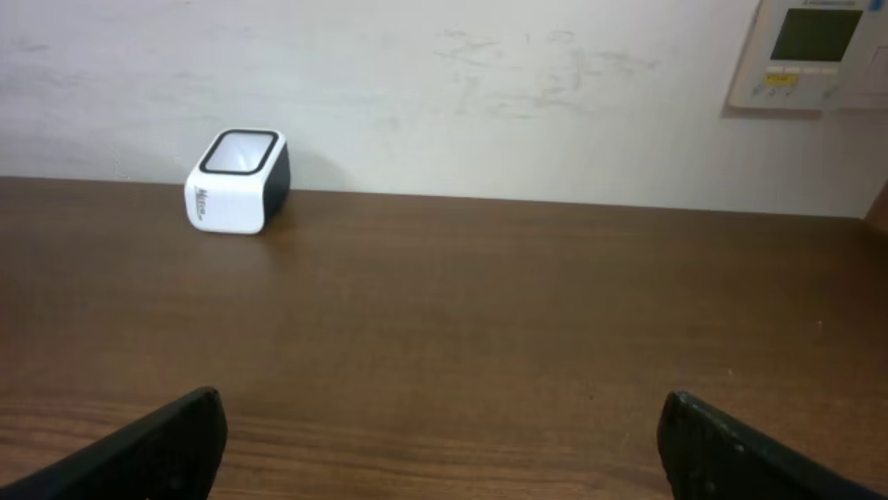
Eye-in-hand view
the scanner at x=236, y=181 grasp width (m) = 0.116
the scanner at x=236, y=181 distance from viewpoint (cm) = 49.4
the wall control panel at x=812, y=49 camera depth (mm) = 523
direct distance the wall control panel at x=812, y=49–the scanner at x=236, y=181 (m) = 0.681
